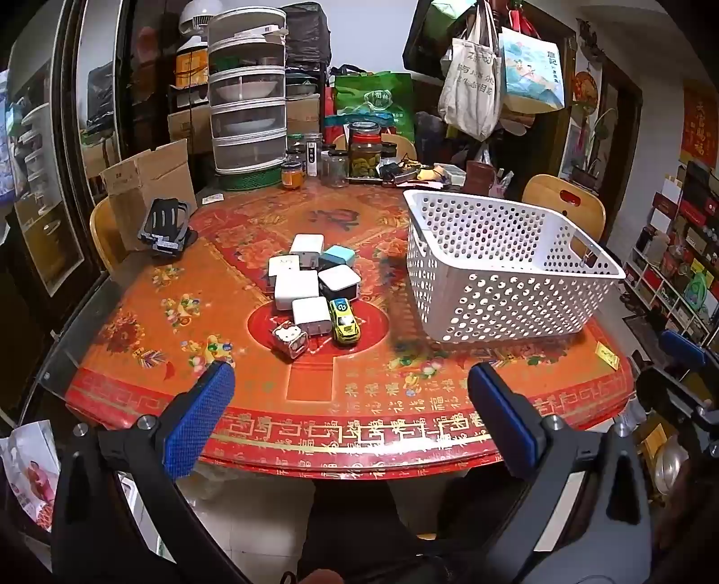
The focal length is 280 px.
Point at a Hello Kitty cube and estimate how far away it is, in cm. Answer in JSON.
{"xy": [290, 338], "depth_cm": 28.6}
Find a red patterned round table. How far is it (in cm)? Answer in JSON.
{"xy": [359, 418], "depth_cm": 24.8}
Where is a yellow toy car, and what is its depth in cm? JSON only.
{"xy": [343, 321], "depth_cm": 31.9}
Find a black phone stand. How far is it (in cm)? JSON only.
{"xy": [166, 227], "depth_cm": 45.0}
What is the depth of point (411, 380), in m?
0.28
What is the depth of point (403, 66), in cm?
122.9
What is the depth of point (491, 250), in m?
0.43
